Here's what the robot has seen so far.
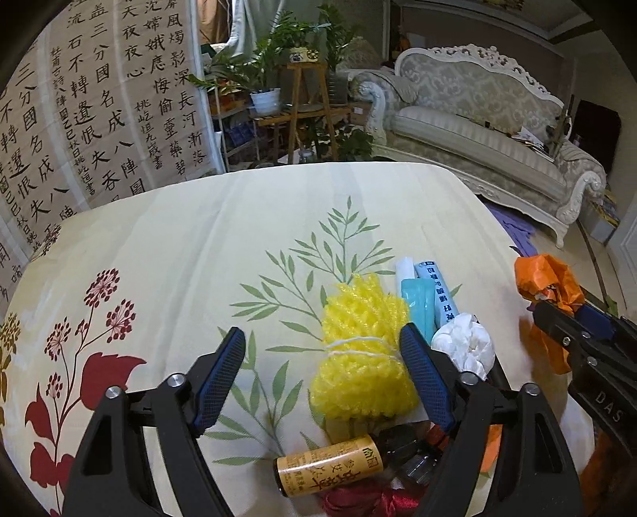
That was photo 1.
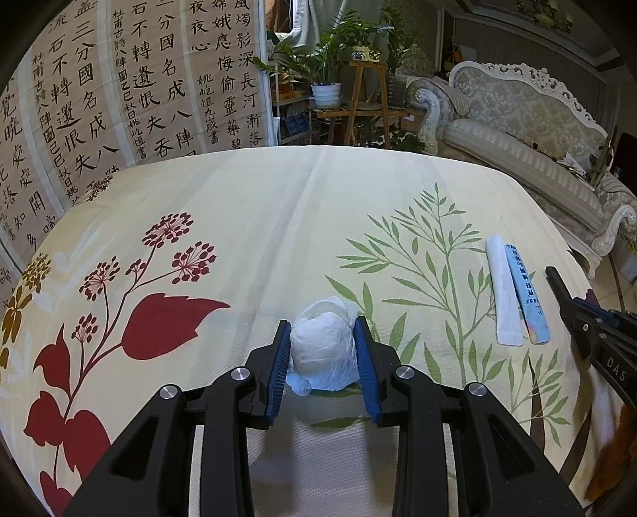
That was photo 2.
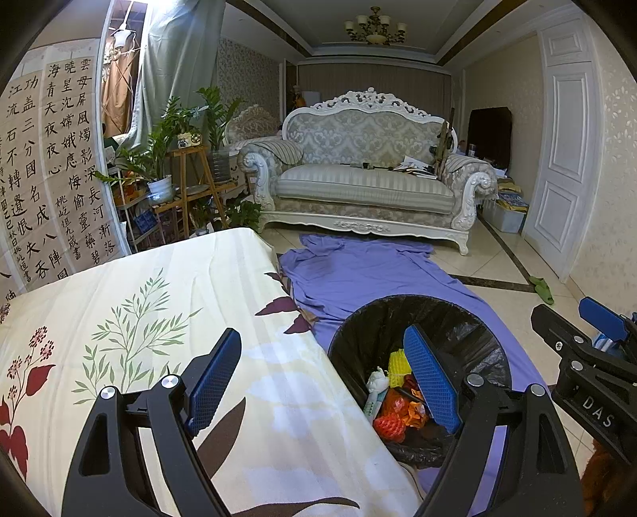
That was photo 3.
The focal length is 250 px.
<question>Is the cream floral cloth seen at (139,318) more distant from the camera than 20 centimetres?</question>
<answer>yes</answer>
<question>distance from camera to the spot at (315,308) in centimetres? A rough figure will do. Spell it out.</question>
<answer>one hundred sixteen centimetres</answer>
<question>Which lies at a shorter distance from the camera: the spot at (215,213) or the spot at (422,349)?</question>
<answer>the spot at (422,349)</answer>
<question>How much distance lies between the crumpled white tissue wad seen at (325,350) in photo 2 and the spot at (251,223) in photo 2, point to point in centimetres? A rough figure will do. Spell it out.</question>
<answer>fourteen centimetres</answer>
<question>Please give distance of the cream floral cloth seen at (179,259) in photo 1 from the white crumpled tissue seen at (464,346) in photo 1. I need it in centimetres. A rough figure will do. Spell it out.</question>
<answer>twenty-four centimetres</answer>
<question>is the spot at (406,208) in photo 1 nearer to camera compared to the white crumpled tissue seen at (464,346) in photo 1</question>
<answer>no</answer>
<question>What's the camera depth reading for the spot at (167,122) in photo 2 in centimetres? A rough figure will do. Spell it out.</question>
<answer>sixty-three centimetres</answer>
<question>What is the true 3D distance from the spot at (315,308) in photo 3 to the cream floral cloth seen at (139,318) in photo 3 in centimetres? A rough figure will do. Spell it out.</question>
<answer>ninety-five centimetres</answer>
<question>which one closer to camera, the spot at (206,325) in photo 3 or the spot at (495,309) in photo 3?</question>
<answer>the spot at (206,325) in photo 3</answer>
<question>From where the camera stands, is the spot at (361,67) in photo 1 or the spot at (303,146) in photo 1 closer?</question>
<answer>the spot at (303,146) in photo 1</answer>
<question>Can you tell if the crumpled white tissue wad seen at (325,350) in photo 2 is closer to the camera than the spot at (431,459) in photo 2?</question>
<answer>no</answer>
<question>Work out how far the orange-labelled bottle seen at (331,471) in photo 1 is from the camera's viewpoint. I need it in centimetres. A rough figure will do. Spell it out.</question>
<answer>eight centimetres</answer>
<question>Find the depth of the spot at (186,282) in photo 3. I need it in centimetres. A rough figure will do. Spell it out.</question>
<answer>thirty-two centimetres</answer>
